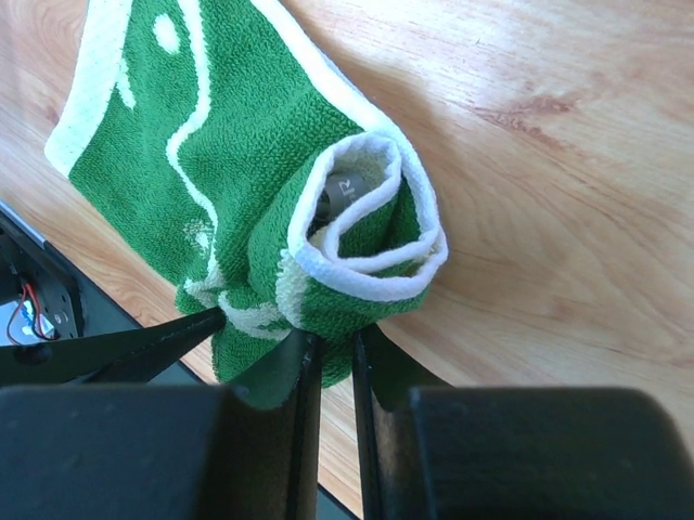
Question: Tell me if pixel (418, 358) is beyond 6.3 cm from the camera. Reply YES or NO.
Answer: YES.

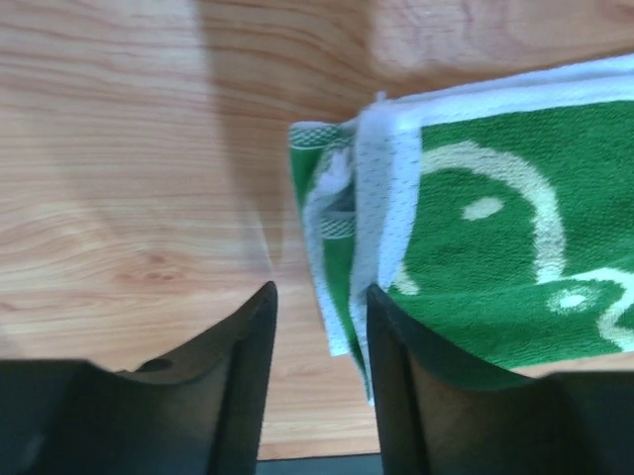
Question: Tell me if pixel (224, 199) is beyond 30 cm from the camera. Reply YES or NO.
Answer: NO.

